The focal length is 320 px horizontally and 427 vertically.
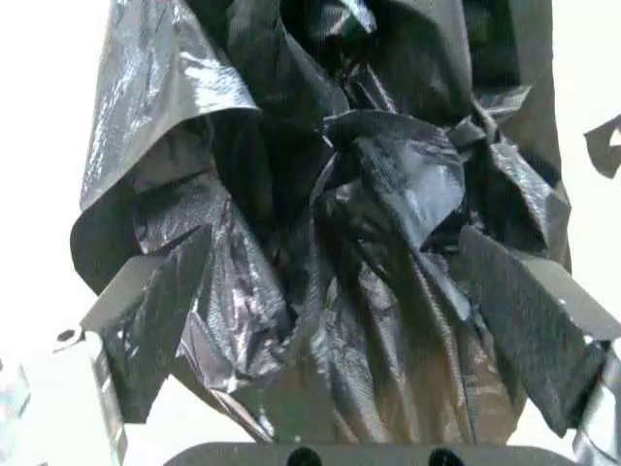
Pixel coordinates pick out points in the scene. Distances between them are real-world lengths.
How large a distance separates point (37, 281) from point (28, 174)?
0.227 ft

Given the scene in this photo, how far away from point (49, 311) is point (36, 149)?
0.350 ft

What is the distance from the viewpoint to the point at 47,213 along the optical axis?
0.748ft

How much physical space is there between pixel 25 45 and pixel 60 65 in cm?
1.8

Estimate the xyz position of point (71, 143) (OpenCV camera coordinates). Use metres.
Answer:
(-0.160, -0.047, 0.212)

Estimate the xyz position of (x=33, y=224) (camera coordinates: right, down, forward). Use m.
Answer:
(-0.201, -0.006, 0.230)

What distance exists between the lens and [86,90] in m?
0.20

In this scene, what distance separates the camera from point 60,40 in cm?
18.9

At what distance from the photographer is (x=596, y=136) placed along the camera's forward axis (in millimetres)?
251

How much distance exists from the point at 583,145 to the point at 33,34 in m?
0.39

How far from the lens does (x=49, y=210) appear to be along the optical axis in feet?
0.75

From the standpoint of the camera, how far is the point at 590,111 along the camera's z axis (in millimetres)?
242

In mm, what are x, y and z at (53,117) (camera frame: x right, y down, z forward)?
(-166, -58, 205)

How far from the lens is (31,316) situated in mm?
259

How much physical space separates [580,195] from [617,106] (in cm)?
5.7

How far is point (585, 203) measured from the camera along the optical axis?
275 mm

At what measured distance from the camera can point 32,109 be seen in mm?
201
